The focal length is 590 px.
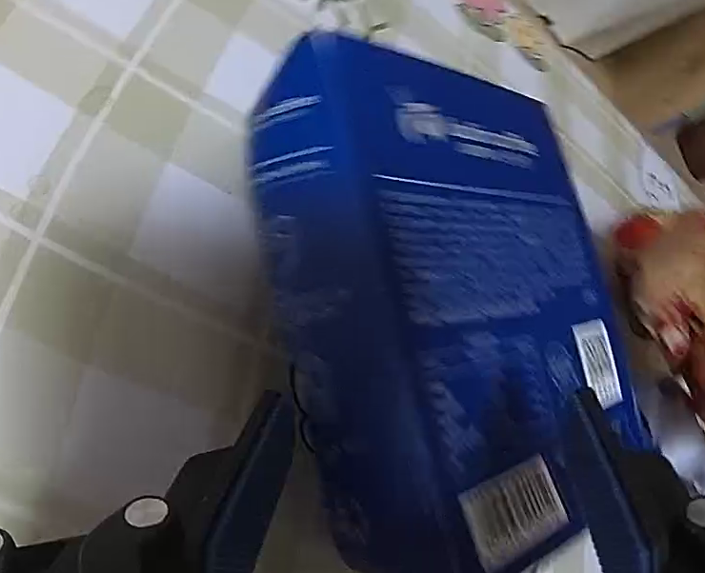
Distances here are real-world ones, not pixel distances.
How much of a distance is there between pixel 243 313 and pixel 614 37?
0.421 m

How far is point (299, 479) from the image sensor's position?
5.95 inches

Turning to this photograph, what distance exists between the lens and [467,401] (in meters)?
0.139

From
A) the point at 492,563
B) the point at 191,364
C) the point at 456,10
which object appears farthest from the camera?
the point at 456,10

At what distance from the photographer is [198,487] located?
8.9cm

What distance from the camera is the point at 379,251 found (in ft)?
0.442

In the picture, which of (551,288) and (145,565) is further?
(551,288)

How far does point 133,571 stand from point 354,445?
6.6 centimetres

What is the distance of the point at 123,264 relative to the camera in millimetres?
141

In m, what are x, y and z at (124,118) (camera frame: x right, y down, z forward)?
(-0.065, -0.046, 0.152)

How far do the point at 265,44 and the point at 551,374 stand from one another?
0.479ft

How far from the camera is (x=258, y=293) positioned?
16.3 cm

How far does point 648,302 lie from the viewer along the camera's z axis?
191mm

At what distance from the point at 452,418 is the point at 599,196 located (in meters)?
0.236

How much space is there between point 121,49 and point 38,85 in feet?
0.099

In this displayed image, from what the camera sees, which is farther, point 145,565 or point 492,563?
point 492,563

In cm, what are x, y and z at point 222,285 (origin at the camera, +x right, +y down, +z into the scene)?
(-3.5, 0.0, 15.7)

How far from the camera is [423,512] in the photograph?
0.121 metres

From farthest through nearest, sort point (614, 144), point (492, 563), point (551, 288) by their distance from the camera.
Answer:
1. point (614, 144)
2. point (551, 288)
3. point (492, 563)

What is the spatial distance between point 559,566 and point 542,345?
0.101 metres

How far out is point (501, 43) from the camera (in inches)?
11.92

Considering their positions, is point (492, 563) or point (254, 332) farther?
point (254, 332)

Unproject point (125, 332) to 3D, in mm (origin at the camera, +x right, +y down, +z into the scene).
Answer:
(-56, 12, 136)
